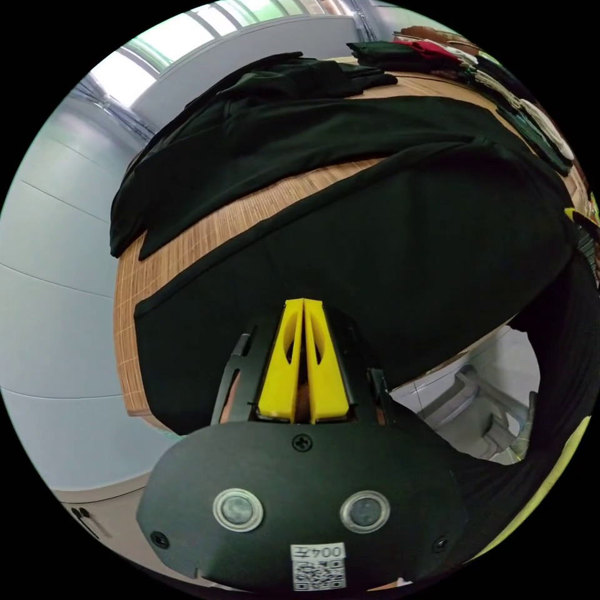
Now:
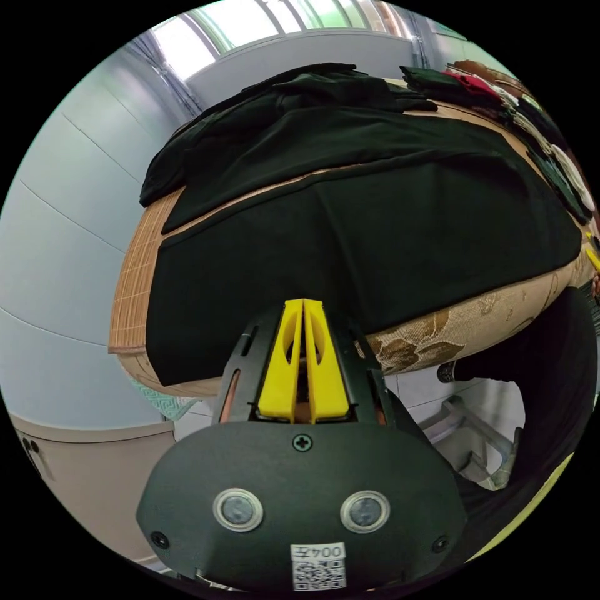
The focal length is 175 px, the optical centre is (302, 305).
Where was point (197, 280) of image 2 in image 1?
[191, 339]
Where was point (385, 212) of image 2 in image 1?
[372, 227]
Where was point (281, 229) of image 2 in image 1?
[261, 270]
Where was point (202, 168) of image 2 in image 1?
[162, 203]
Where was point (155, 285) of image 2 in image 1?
[151, 345]
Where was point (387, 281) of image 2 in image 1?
[387, 314]
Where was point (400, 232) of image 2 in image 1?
[393, 250]
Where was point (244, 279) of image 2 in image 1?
[238, 335]
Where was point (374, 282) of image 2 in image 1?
[373, 318]
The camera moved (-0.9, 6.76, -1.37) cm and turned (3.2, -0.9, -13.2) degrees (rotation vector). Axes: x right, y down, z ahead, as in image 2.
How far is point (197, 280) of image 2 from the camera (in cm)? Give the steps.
In image 1: (191, 339)
Lens distortion: too large to triangulate
Estimated depth ≈ 26.0 cm
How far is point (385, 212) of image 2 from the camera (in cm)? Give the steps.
In image 1: (372, 227)
Lens distortion: too large to triangulate
Estimated depth ≈ 20.7 cm
